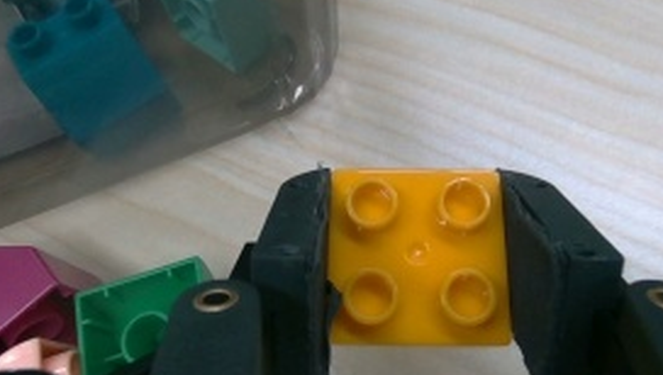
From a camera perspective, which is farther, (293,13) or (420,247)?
(293,13)

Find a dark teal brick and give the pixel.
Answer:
(86, 69)

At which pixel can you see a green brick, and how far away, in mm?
(137,312), 137 mm

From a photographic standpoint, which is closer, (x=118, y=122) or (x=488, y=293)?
(x=488, y=293)

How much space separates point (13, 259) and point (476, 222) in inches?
4.35

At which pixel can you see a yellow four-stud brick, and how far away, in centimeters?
(418,261), 9.2 centimeters

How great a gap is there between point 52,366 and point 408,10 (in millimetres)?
152

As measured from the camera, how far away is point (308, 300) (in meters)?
0.07

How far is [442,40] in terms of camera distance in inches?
7.17

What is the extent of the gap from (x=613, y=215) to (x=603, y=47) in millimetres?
62

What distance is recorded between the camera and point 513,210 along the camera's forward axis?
0.288ft

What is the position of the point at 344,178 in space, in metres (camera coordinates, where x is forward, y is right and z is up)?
(0.098, 0.003, 0.002)

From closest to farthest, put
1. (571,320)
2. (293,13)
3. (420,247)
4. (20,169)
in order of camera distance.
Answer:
(571,320)
(420,247)
(293,13)
(20,169)

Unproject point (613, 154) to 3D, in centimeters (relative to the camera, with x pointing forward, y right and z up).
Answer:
(15.7, 8.7, 1.0)

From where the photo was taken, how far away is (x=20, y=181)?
0.560 feet

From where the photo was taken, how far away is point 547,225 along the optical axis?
77 millimetres

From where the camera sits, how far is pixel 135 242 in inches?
6.50

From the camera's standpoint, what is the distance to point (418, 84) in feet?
0.58

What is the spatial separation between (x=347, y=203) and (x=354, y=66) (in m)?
0.10

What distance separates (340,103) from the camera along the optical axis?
17.6cm
